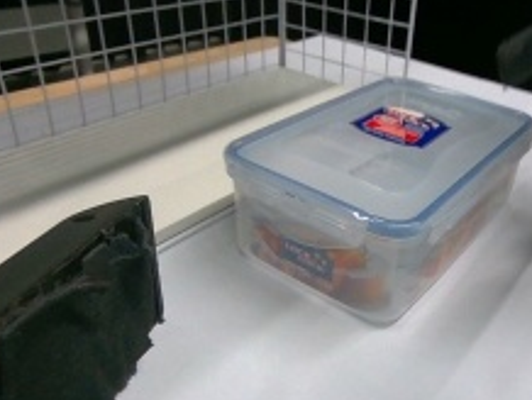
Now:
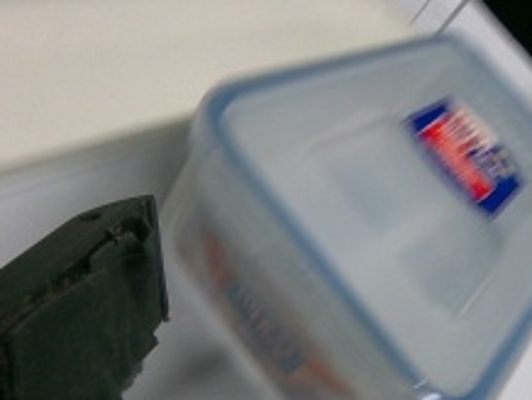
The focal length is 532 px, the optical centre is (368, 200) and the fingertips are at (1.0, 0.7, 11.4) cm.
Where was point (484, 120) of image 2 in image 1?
[410, 109]
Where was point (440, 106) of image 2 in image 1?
[376, 112]
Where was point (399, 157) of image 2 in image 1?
[353, 139]
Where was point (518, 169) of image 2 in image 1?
[441, 123]
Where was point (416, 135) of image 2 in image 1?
[360, 128]
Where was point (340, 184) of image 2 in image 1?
[316, 158]
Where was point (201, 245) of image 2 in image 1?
[257, 233]
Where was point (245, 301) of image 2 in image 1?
[291, 250]
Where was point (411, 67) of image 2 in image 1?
[357, 101]
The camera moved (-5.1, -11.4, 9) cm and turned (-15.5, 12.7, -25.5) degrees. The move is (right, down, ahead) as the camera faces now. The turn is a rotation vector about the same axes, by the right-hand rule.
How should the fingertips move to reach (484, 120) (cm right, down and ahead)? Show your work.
In image 1: (410, 109)
Lens distortion: small
Corrected for the turn = (410, 109) rotated by (15.5, -12.7, 25.5) degrees = (365, -42)
Shift in y = -42 − 120 = -162 px
Pixels from centre = -42 − 200 = -242 px
Depth = (focal length × move down − pixels from centre × move ahead) ÷ shift = (532 × (-11.4) − (-242) × 9) ÷ (-162) = (-6064.8 − (-2178)) ÷ (-162) = -3886.8 ÷ (-162) = 24.0 cm
Right of the camera = (x − centre x) × depth ÷ focal length = (484 − 368) × 24.0 ÷ 532 = 5.2 cm
Down from the camera = (y − centre y) × depth ÷ focal length = (120 − 200) × 24.0 ÷ 532 = -3.6 cm
Offset = (right, down, depth) − fingertips = (5.2, -3.6, 24.0) − (1.0, 0.7, 11.4) = (4.2, -4.3, 12.6) cm
Between the fingers? no
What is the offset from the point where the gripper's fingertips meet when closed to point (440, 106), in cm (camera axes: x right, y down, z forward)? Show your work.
In image 1: (376, 112)
Lens distortion: small
Corrected for the turn = (376, 112) rotated by (15.5, -12.7, 25.5) degrees = (331, -58)
Shift in y = -58 − 106 = -164 px
Pixels from centre = -58 − 200 = -258 px
Depth = (focal length × move down − pixels from centre × move ahead) ÷ shift = (532 × (-11.4) − (-258) × 9) ÷ (-164) = (-6064.8 − (-2322)) ÷ (-164) = -3742.8 ÷ (-164) = 22.8 cm
Right of the camera = (x − centre x) × depth ÷ focal length = (440 − 368) × 22.8 ÷ 532 = 3.1 cm
Down from the camera = (y − centre y) × depth ÷ focal length = (106 − 200) × 22.8 ÷ 532 = -4.0 cm
Offset = (right, down, depth) − fingertips = (3.1, -4.0, 22.8) − (1.0, 0.7, 11.4) = (2.1, -4.7, 11.4) cm
Between the fingers? no
